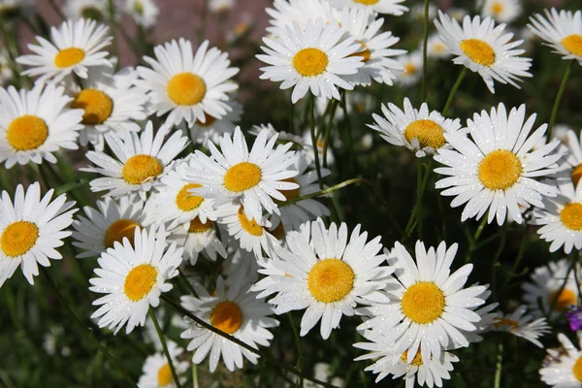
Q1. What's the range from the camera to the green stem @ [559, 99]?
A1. approx. 0.40 m

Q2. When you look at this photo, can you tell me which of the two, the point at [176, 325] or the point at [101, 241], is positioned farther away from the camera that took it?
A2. the point at [176, 325]

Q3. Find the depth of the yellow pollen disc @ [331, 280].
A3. approx. 0.36 m

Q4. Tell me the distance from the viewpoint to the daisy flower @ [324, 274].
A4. approx. 0.36 m

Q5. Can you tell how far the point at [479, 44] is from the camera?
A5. approx. 0.41 m

